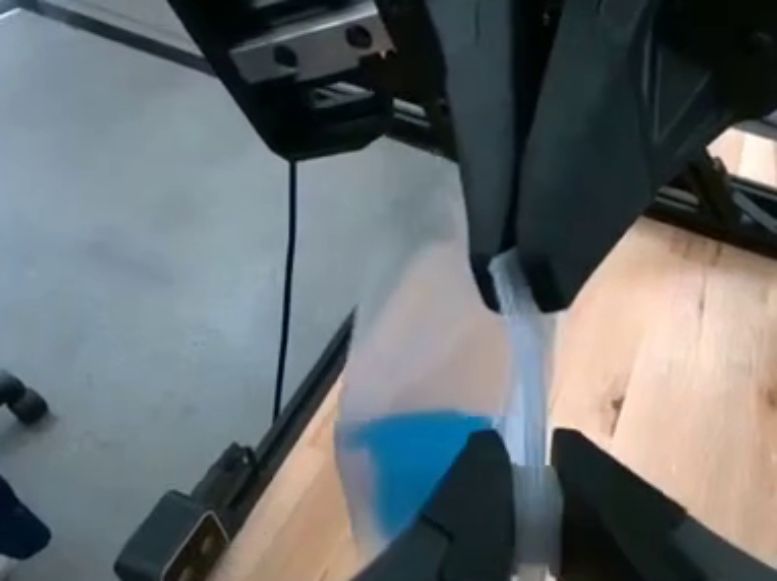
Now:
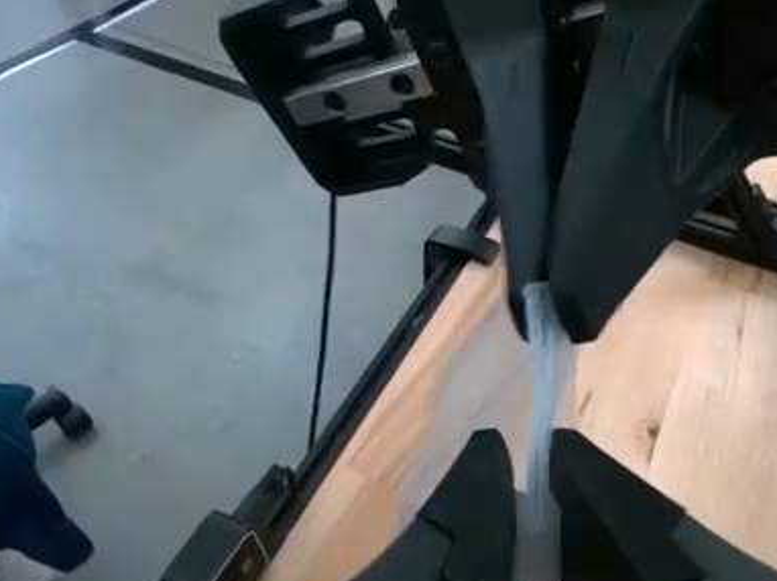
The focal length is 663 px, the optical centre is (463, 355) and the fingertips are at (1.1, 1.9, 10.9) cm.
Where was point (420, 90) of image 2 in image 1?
[377, 44]
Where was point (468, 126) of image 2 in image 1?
[430, 84]
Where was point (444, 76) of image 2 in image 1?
[403, 24]
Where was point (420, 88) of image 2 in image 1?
[377, 42]
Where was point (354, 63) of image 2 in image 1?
[307, 14]
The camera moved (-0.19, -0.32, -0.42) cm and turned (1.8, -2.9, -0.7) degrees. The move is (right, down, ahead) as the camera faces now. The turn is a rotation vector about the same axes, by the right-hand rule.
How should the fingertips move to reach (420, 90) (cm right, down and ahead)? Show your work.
In image 1: (377, 44)
Lens distortion: small, but the parallax is too slight for a reliable depth
Depth ≈ 16.0 cm
Right of the camera = (x - centre x) * depth / focal length = (420 - 463) * 16.0 / 663 = -1.0 cm
Down from the camera = (y - centre y) * depth / focal length = (90 - 355) * 16.0 / 663 = -6.4 cm
From the fingertips = (right, down, depth) - fingertips = (-1.0, -6.4, 16.0) - (1.1, 1.9, 10.9) = (-2.1, -8.3, 5.1) cm
Between the fingers? no
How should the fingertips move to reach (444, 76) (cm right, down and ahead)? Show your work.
In image 1: (403, 24)
Lens distortion: small
With the camera's turn undone = (403, 24) rotated by (-1.8, 2.9, 0.7) degrees = (441, 50)
Shift in y = 50 - 76 = -26 px
Pixels from centre = 50 - 355 = -305 px
Depth = (focal length * move down - pixels from centre * move ahead) / shift = (663 * (-0.32) - (-305) * (-0.42)) / (-26) = (-212.16 - 128.1) / (-26) = -340.26 / (-26) = 13.1 cm
Right of the camera = (x - centre x) * depth / focal length = (444 - 463) * 13.1 / 663 = -0.4 cm
Down from the camera = (y - centre y) * depth / focal length = (76 - 355) * 13.1 / 663 = -5.5 cm
From the fingertips = (right, down, depth) - fingertips = (-0.4, -5.5, 13.1) - (1.1, 1.9, 10.9) = (-1.5, -7.4, 2.2) cm
Between the fingers? no
